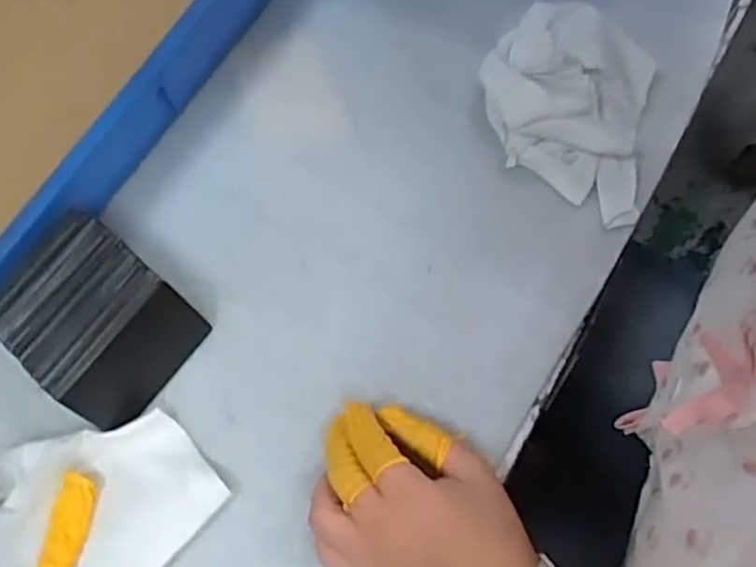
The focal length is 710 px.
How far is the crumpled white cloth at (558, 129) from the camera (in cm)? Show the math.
Edge pixels: (575, 2), (575, 205)
Physical size: about 12.6 cm
Size in the image = 205 - 2 = 203 px
Depth = focal length * physical size / size in the image = 710 * 12.6 / 203 = 44.1 cm
